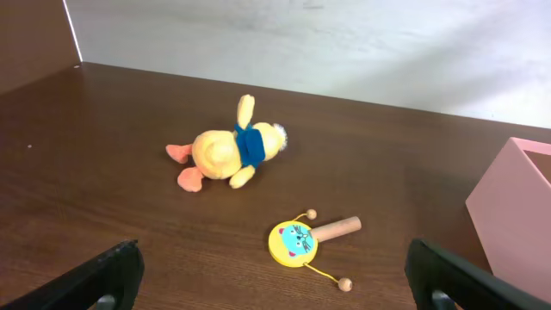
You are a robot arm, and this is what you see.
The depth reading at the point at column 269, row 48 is 57.3cm.
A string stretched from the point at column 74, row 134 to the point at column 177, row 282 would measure 31.0cm.
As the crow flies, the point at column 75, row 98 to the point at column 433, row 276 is 60.9cm.
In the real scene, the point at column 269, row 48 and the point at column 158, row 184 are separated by 36.8cm, point to point.
